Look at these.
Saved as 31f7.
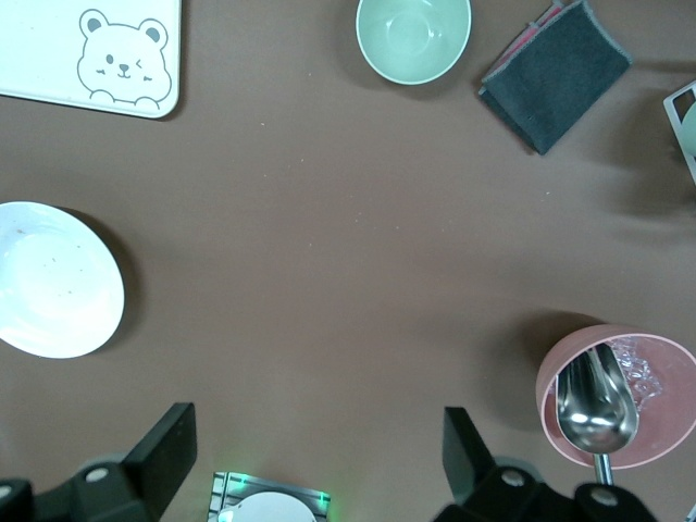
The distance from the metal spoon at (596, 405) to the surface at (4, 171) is 84.5 centimeters.
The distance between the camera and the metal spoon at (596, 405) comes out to 55.4 centimeters.
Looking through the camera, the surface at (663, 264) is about 55.7 centimeters away.
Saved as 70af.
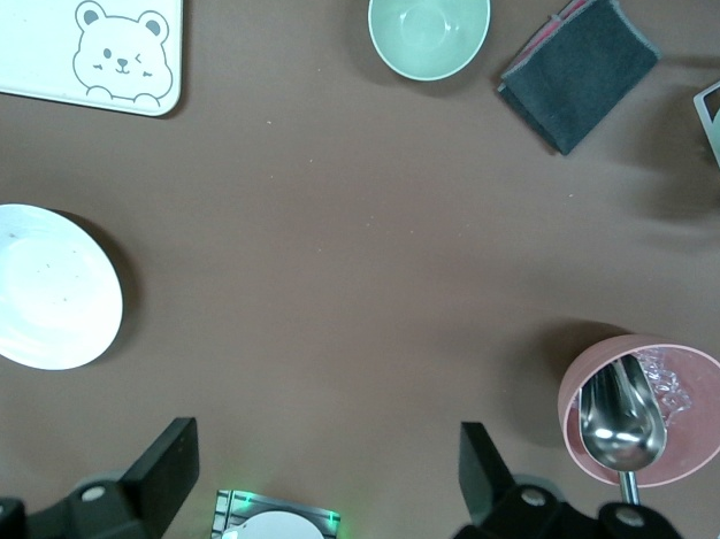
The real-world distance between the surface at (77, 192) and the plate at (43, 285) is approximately 14.1 centimeters.
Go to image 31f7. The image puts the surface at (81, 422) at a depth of 67.4 centimeters.
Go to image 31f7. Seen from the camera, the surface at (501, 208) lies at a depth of 54.4 centimeters.
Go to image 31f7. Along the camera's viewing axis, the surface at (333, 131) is 52.3 centimeters out.
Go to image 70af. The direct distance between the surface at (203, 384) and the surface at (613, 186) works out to 60.0 centimeters.
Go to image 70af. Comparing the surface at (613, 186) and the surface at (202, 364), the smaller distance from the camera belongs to the surface at (613, 186).
